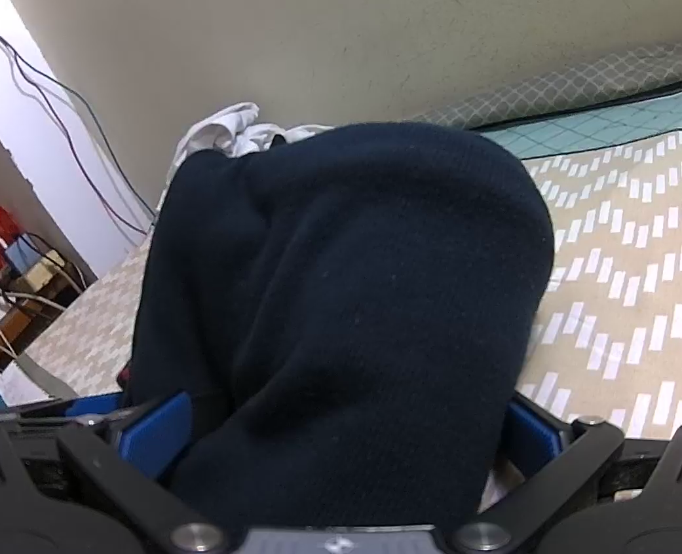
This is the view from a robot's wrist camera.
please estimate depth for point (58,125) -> The camera is 70.2cm from point (58,125).
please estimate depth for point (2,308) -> The camera is 67.7cm from point (2,308).
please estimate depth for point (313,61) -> The camera is 47.8cm from point (313,61).
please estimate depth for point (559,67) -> The camera is 35.8cm from point (559,67).
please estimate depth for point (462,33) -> The camera is 38.4cm from point (462,33).
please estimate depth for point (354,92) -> The camera is 48.1cm from point (354,92).
